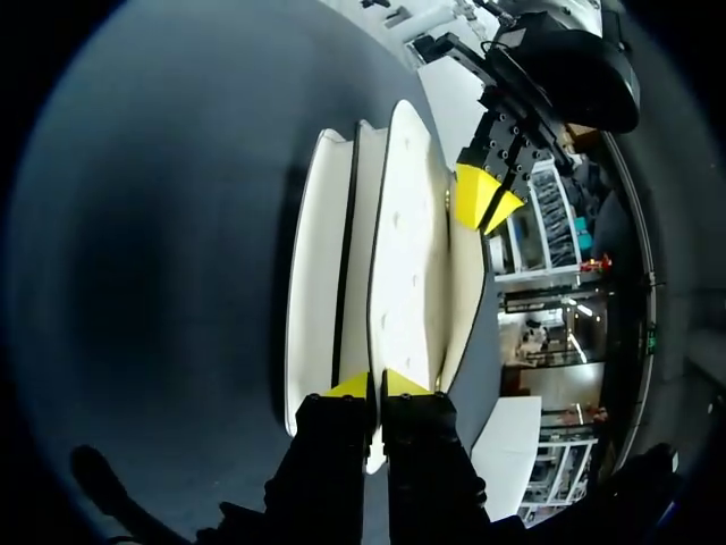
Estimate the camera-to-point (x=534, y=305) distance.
234.3 cm

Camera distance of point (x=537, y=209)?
206.5 cm

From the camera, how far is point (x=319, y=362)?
12.0 cm

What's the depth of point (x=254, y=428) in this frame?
10.3 cm

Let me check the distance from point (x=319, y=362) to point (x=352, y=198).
9.1 cm

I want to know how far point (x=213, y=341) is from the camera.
9.7 cm

